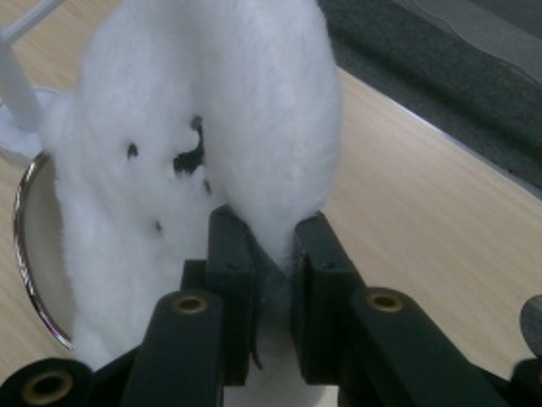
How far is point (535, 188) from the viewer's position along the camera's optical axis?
1110mm

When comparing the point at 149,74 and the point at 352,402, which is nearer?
the point at 352,402

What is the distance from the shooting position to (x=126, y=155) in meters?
0.117

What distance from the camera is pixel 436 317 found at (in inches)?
10.73

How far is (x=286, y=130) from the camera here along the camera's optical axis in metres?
0.079

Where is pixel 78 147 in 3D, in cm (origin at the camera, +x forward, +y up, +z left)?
(13.9, 1.9, 6.7)

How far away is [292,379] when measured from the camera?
9.6 cm

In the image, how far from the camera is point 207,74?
0.284 ft

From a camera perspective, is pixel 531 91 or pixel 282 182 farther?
pixel 531 91

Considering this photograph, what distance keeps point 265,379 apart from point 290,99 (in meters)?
0.062

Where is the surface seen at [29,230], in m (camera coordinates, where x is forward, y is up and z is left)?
(0.176, -0.012, 0.107)

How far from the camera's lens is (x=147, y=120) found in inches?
4.20

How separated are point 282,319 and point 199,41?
0.062m

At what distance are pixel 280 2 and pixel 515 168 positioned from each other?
1.214 metres

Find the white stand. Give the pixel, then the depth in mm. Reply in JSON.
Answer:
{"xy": [14, 122], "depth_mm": 271}

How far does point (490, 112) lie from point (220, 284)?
130.1 centimetres

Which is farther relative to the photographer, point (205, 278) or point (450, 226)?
point (450, 226)

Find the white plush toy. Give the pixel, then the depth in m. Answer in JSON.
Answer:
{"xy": [203, 139], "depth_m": 0.094}

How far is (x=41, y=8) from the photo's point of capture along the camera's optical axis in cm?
20.8
